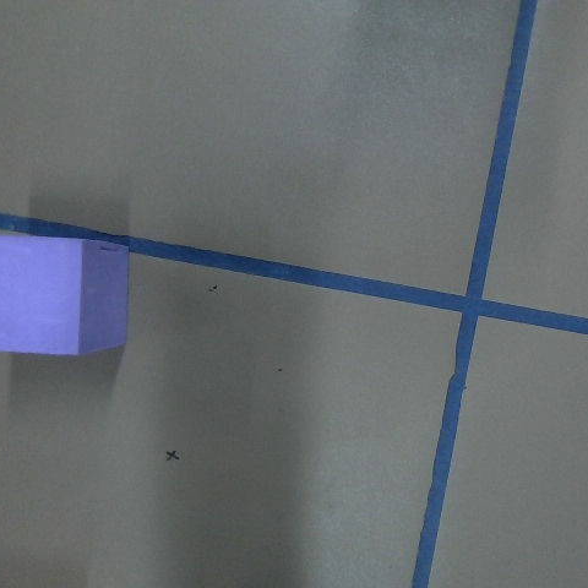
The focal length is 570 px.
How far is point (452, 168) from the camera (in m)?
0.355
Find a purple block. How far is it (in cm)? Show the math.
Pixel: (47, 294)
Endpoints: (45, 353), (50, 238)
Apparent span = √((50 - 45)² + (353 - 238)²) = 115 px
Real span ≈ 5.9 cm
Distance = focal length · real span / apparent span = 570 · 5.9 / 115 = 29.2 cm
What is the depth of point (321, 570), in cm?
36.0
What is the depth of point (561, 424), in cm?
36.1
